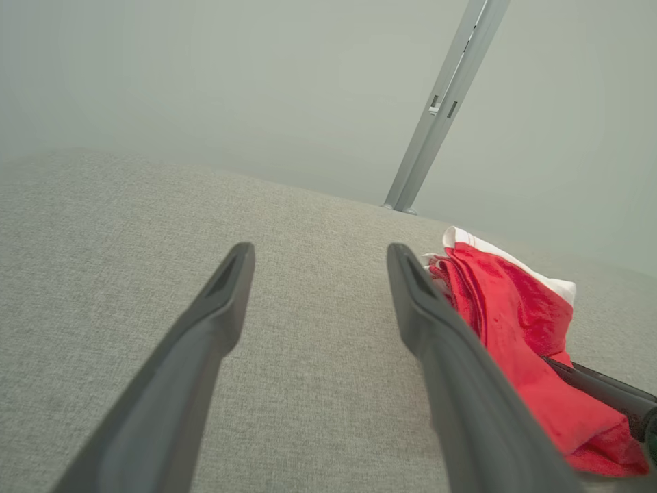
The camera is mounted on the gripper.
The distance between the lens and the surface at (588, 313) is 38.5 centimeters.
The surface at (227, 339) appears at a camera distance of 8.1 centimeters.
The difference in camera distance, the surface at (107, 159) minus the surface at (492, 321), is 17.3 centimeters.
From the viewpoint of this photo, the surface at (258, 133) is 69.8 centimeters away.
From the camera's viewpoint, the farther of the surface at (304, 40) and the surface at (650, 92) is the surface at (650, 92).
